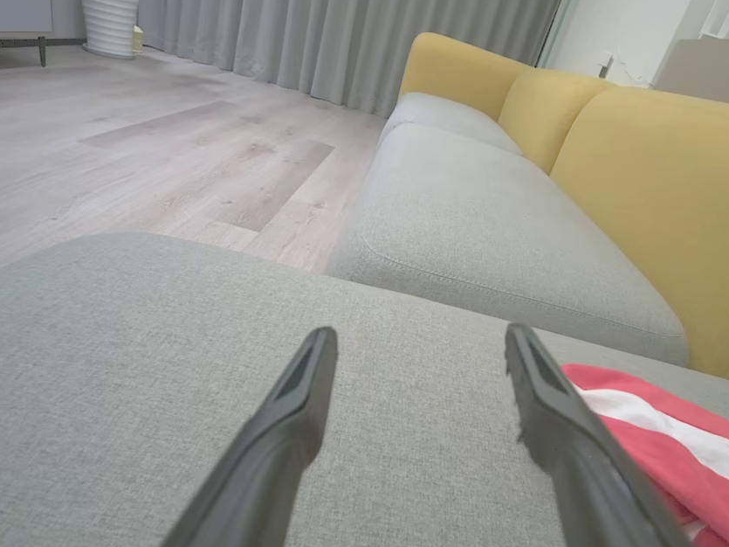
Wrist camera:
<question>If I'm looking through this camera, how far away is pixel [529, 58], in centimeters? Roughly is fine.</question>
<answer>330 centimeters</answer>
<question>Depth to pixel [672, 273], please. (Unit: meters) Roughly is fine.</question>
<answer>0.72 meters</answer>
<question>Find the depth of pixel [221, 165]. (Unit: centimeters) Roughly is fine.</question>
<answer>168 centimeters</answer>
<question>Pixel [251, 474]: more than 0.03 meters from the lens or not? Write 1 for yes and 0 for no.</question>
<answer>1</answer>
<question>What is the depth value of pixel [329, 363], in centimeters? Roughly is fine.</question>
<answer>10 centimeters</answer>
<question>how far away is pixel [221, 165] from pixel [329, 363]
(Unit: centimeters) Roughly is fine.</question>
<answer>171 centimeters</answer>
